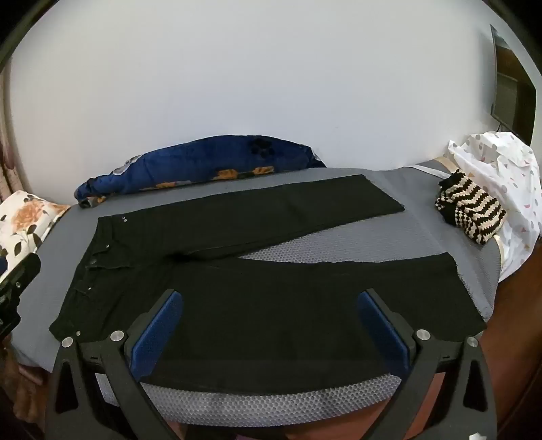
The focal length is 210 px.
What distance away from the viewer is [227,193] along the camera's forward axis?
0.507 metres

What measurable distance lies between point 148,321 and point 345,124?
0.703m

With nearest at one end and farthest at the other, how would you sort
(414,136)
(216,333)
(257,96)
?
(216,333) → (257,96) → (414,136)

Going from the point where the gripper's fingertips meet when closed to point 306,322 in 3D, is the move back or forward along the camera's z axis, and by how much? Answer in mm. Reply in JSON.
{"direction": "forward", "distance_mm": 112}

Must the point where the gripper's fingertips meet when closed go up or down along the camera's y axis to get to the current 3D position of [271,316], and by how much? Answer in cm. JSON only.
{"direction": "down", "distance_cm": 7.6}

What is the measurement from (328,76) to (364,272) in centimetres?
55.8

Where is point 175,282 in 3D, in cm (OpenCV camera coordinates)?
(-14.5, 8.1, 29.4)

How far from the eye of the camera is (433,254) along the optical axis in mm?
333

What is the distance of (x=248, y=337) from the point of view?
0.234 m

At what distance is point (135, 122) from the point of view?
500 millimetres

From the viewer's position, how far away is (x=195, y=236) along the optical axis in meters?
0.384

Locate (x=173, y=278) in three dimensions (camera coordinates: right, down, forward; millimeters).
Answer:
(-153, 77, 300)

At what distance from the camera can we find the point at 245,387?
0.604 feet

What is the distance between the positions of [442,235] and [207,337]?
0.613 meters

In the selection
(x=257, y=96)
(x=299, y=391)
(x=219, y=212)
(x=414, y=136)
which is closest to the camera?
(x=299, y=391)

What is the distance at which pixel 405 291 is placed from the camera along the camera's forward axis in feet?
0.900

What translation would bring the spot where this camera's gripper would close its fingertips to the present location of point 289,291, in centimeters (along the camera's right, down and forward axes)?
(2.7, 5.1, 15.9)

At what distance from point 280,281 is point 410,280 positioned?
221mm

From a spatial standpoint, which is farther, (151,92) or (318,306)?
(151,92)

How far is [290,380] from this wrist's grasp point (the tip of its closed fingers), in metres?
0.147

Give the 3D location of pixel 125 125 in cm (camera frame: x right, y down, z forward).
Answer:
(-47.2, -33.9, 49.7)

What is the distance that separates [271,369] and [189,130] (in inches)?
24.86

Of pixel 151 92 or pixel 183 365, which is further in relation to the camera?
pixel 151 92

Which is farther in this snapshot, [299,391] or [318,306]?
[318,306]

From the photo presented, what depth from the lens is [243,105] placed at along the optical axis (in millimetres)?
529

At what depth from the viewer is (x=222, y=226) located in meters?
0.407

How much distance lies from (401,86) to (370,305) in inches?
30.87
